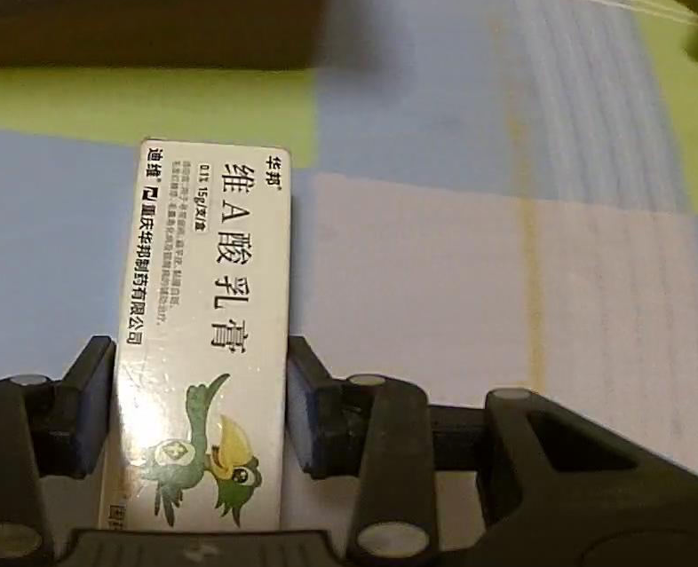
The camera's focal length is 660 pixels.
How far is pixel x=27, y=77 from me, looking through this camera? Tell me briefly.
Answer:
Pixel x=27, y=77 sits 177 millimetres from the camera.
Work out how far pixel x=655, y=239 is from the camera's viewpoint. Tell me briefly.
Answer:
Pixel x=655, y=239 appears at a camera distance of 210 millimetres.
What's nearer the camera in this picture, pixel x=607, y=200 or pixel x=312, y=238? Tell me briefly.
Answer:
Of the two, pixel x=607, y=200 and pixel x=312, y=238, the one nearest the camera is pixel x=312, y=238.
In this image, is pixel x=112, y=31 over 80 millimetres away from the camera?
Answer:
Yep.
